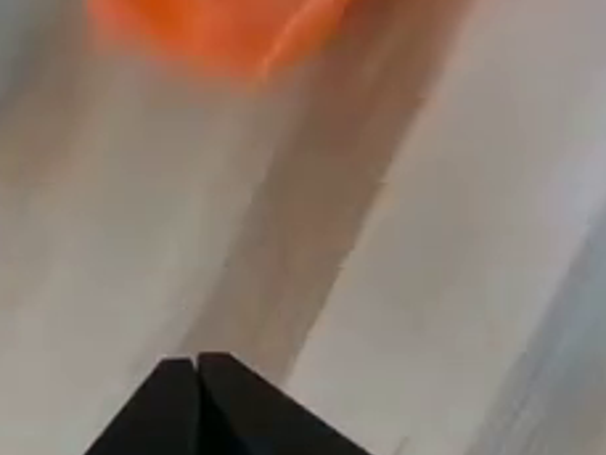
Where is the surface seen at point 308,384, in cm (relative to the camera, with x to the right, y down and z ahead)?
(0.0, 3.9, 21.5)

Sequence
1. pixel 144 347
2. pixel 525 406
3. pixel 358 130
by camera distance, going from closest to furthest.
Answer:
pixel 525 406 → pixel 358 130 → pixel 144 347

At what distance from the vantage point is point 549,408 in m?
0.19

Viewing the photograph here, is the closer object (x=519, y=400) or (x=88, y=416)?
(x=519, y=400)

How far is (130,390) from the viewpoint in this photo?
9.40 inches

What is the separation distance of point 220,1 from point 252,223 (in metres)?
0.06

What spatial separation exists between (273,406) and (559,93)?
0.425 ft

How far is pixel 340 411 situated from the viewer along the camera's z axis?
0.694ft

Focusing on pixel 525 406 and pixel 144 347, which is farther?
pixel 144 347

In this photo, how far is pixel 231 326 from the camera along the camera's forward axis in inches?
8.90

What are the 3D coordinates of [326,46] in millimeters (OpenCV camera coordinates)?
(5, -45, 222)

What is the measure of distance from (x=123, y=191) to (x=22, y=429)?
0.08 m

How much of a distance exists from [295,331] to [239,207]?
36 mm

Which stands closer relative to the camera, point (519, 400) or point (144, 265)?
point (519, 400)

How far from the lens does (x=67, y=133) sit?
258mm

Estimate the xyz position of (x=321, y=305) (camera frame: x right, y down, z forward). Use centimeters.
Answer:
(0.3, 1.9, 21.6)

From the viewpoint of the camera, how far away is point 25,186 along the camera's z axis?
263 mm

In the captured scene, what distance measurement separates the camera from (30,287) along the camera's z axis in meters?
0.26

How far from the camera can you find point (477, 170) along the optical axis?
0.665 ft

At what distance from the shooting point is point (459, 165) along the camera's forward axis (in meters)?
0.20

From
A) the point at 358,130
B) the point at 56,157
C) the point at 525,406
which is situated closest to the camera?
the point at 525,406

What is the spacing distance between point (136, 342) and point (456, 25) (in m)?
0.12

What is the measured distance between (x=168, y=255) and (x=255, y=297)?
0.098 ft
